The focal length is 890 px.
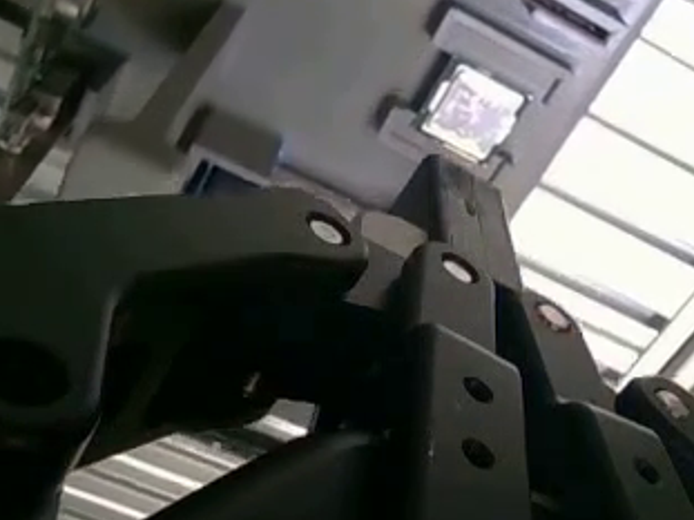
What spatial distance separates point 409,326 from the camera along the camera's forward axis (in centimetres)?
10.2

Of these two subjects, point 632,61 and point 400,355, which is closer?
point 400,355

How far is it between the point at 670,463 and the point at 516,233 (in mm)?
317

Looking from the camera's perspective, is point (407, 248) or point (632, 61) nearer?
point (407, 248)

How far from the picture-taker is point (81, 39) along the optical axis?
364mm

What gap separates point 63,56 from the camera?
351 mm

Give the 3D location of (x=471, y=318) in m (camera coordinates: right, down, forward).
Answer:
(0.016, 0.007, 0.109)

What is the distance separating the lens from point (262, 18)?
353mm

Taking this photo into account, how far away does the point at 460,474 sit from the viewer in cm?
7.8

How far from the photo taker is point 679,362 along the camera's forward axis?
1.443 ft

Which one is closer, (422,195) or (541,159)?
(422,195)

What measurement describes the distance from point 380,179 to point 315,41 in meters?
0.07

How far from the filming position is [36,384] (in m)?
0.07

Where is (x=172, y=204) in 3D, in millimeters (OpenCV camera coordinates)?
(-20, -6, 103)

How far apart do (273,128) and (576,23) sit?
0.13 m

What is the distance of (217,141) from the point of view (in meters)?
0.36

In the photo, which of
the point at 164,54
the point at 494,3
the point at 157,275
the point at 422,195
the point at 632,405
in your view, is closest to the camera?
the point at 157,275

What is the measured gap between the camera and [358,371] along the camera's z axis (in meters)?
0.11

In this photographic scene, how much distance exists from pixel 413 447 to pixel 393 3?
0.29 metres

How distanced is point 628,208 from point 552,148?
5.2cm

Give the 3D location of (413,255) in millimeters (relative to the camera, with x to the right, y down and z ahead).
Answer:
(9, -1, 121)

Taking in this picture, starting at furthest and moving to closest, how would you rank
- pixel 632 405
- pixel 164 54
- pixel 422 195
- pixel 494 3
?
pixel 164 54 → pixel 494 3 → pixel 422 195 → pixel 632 405

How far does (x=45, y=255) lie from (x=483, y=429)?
0.04m
